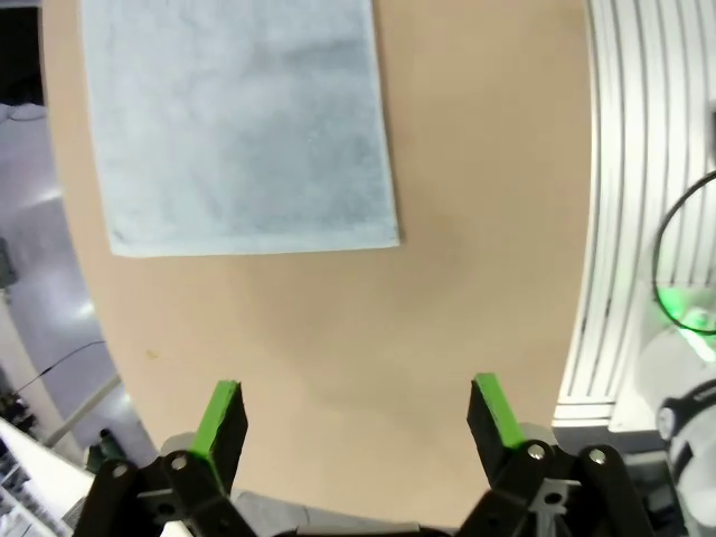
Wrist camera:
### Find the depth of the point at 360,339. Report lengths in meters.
0.388

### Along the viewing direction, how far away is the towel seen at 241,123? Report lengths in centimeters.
33.1

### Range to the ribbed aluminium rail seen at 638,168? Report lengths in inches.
14.5

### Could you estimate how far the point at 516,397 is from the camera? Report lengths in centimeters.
36.8

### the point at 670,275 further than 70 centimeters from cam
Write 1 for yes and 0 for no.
0

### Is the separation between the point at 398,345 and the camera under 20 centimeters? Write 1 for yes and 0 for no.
0

